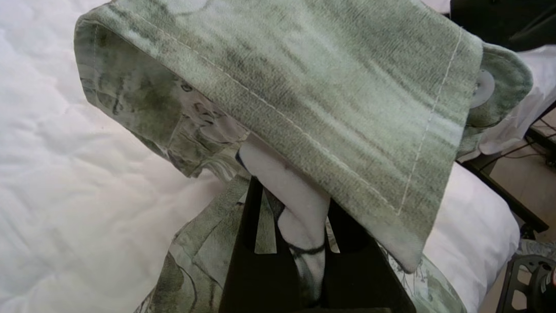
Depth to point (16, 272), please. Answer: Approximately 31.2 cm
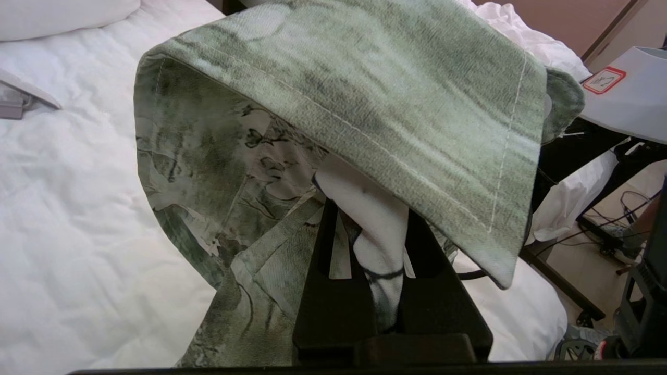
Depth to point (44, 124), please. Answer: Approximately 56.1 cm
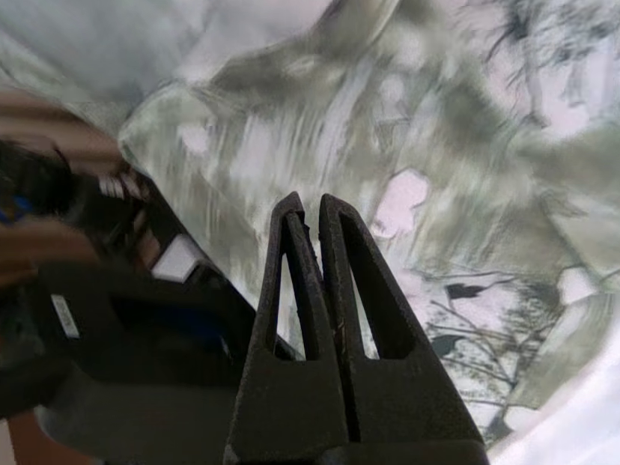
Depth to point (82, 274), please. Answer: Approximately 38.0 cm
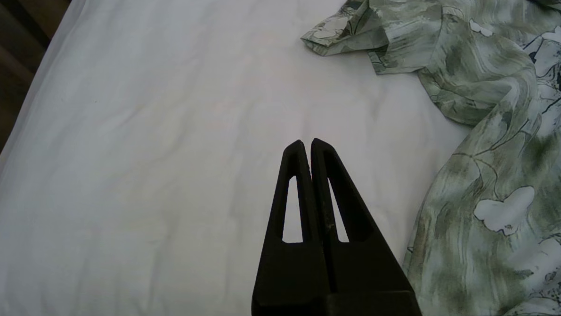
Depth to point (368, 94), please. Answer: Approximately 32.7 cm
